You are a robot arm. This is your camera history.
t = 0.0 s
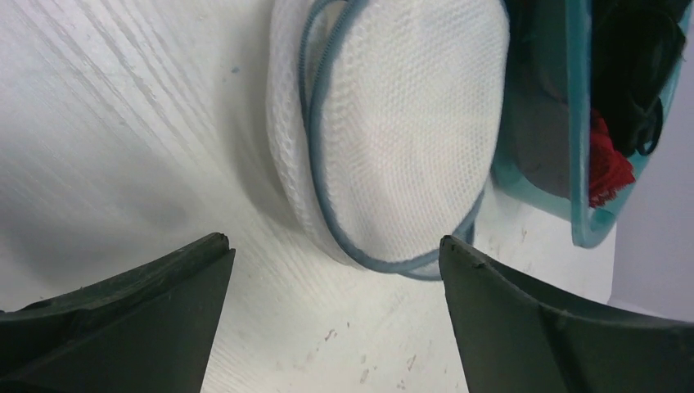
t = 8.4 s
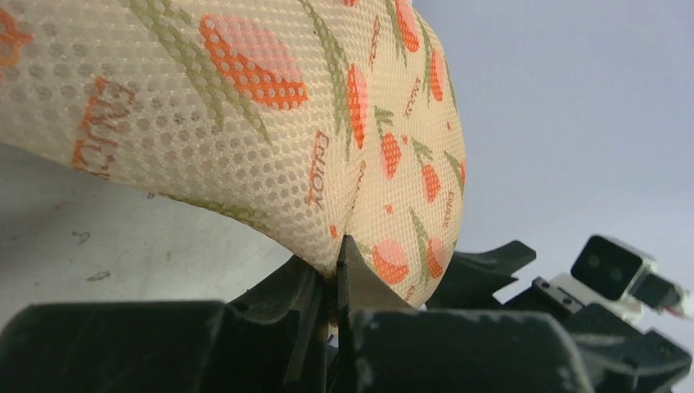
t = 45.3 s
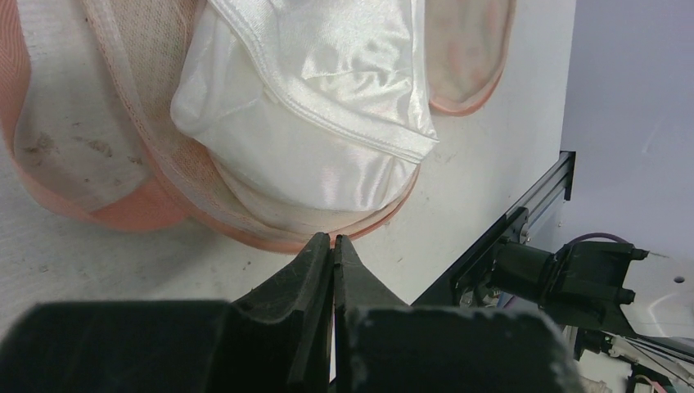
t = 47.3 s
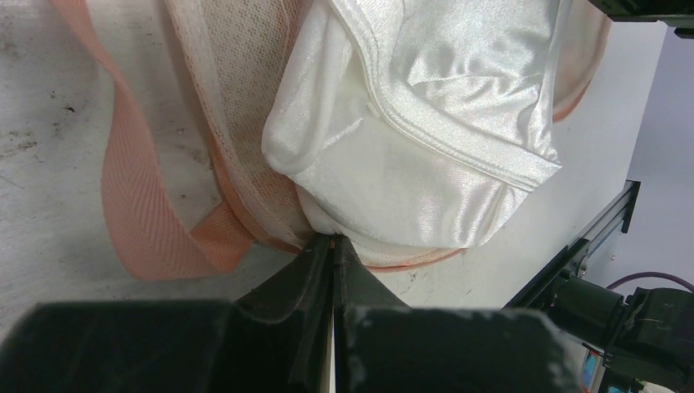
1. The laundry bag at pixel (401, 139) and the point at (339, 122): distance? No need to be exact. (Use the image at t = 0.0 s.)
They're about 0.05 metres apart.
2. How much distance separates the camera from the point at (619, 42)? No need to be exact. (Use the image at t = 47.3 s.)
Roughly 0.34 metres.
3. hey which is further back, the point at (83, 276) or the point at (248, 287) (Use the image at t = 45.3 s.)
The point at (248, 287) is further.
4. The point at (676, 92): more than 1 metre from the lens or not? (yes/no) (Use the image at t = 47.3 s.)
No
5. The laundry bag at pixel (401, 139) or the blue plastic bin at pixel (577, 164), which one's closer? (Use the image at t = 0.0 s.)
The laundry bag sits closer.
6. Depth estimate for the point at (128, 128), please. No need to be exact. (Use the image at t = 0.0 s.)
0.13 metres, roughly.
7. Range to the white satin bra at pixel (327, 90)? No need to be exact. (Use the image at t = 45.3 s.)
Close to 0.16 metres.
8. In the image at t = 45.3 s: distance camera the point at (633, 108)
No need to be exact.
The depth is 0.53 metres.
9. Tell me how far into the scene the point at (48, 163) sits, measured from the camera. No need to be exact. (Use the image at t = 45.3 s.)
I'd estimate 0.12 metres.
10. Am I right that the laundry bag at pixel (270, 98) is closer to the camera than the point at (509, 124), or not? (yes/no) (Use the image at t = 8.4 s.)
Yes
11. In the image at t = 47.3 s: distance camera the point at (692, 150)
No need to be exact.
The point at (692, 150) sits about 0.50 metres away.
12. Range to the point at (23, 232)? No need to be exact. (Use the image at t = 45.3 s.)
Around 0.12 metres.
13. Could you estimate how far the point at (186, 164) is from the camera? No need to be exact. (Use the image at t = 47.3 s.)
Approximately 0.11 metres.
